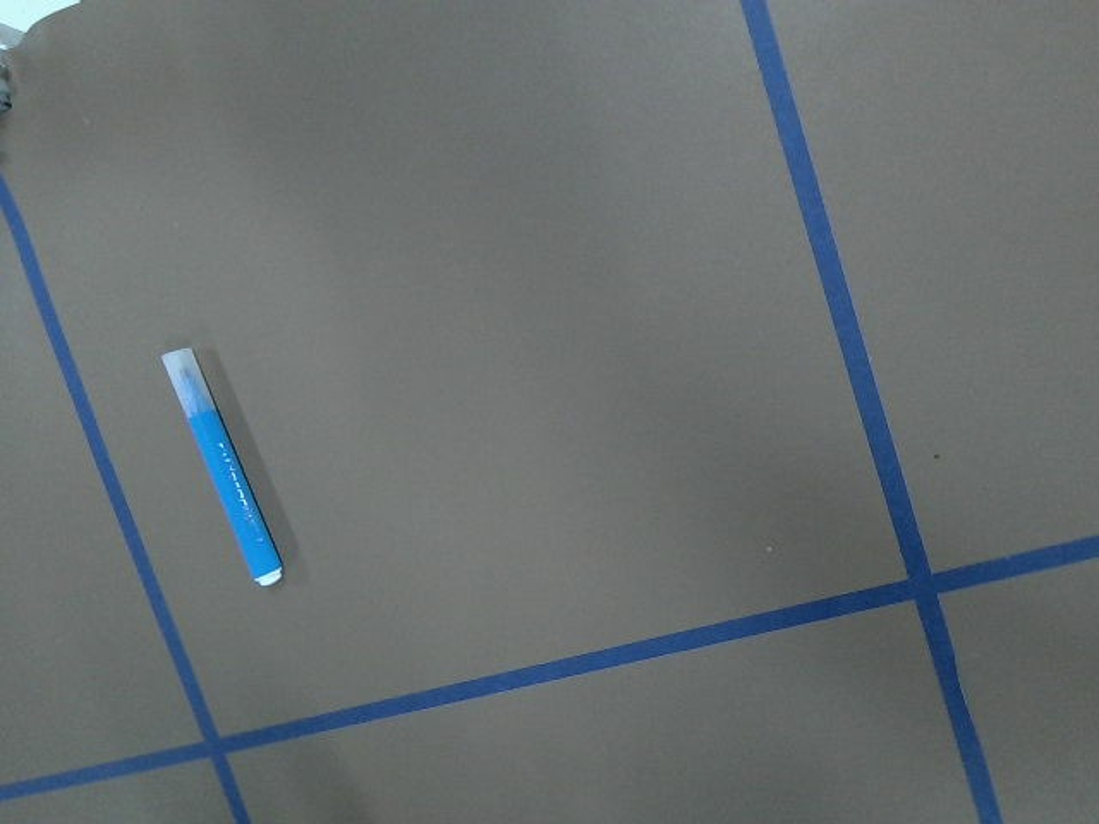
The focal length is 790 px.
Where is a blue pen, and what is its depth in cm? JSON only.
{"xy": [261, 557], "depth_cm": 42.2}
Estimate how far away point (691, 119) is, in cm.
35.7
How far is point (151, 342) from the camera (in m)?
0.43
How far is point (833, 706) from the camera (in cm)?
37.9
